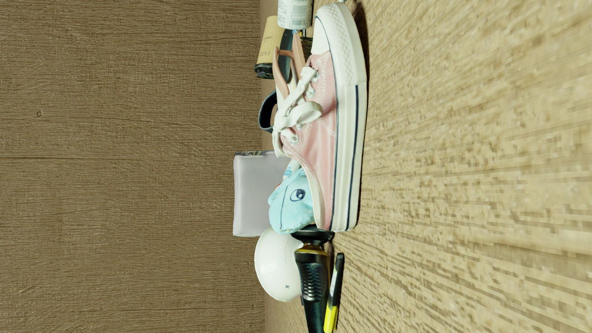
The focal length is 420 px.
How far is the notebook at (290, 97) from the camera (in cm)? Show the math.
Edge pixels: (294, 32), (293, 142)
Physical span across the line of sight ≈ 21.8 cm
Span in pixels = √((294 - 293)² + (142 - 32)²) = 110 px
Depth = focal length · physical span / span in pixels = 420 · 21.8 / 110 = 83.2 cm
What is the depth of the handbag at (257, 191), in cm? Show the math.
Edge pixels: (260, 150), (259, 236)
Physical span across the line of sight ≈ 19.8 cm
Span in pixels = √((260 - 259)² + (236 - 150)²) = 86 px
Depth = focal length · physical span / span in pixels = 420 · 19.8 / 86 = 96.7 cm
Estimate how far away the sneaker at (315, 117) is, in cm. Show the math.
Edge pixels: (323, 5), (319, 228)
Physical span across the line of sight ≈ 23.4 cm
Span in pixels = √((323 - 319)² + (228 - 5)²) = 223 px
Depth = focal length · physical span / span in pixels = 420 · 23.4 / 223 = 44.1 cm
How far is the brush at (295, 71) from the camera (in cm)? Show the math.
Edge pixels: (297, 31), (278, 106)
Physical span across the line of sight ≈ 11.3 cm
Span in pixels = √((297 - 278)² + (106 - 31)²) = 77 px
Depth = focal length · physical span / span in pixels = 420 · 11.3 / 77 = 61.6 cm
